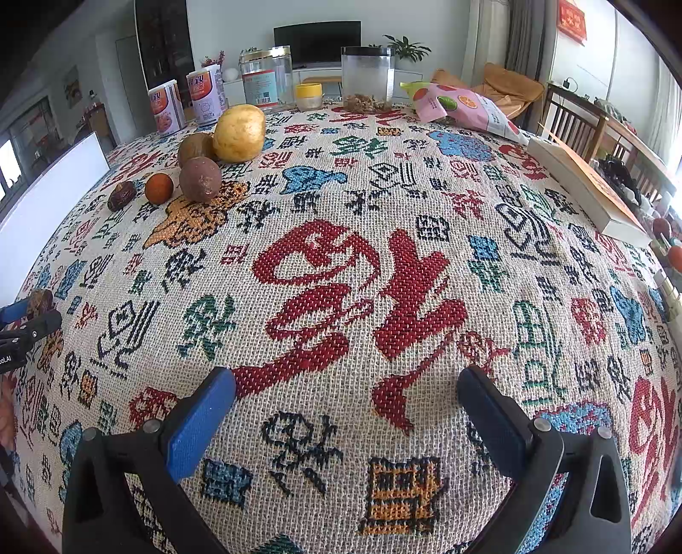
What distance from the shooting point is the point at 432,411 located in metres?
0.10

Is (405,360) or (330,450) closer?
(330,450)

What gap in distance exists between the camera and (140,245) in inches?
6.69

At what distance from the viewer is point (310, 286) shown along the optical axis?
14.1 cm

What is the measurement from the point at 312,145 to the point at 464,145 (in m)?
0.19

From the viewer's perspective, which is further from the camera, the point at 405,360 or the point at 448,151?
the point at 448,151

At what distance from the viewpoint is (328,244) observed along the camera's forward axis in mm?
160

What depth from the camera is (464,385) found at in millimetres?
97

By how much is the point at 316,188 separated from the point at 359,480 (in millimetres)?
199

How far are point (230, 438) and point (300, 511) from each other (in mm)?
43

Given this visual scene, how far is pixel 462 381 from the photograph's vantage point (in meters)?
0.10

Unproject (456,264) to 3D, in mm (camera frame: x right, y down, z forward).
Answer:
(68, -17, 149)

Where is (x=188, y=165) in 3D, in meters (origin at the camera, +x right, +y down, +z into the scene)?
(-0.133, -0.109, 0.176)

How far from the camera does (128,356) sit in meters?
0.11

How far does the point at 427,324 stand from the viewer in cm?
12.5

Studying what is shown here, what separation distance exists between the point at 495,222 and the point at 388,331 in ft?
0.39

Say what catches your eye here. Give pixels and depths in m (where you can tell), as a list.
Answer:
- book (588, 187)
- snack bag (465, 106): 0.281 m

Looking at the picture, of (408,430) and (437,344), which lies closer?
(408,430)
